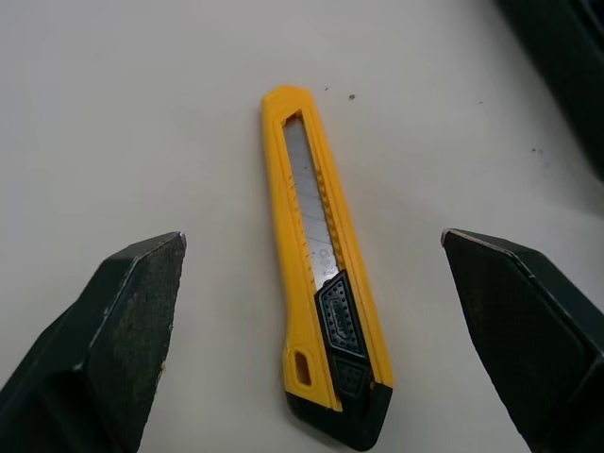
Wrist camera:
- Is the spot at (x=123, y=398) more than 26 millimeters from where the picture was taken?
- yes
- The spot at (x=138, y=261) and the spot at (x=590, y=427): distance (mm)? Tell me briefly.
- Roughly 82 millimeters.
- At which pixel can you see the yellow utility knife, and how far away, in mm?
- (x=326, y=274), 139 millimeters
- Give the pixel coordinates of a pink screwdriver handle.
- I can't answer that: there isn't a pink screwdriver handle in the photo.
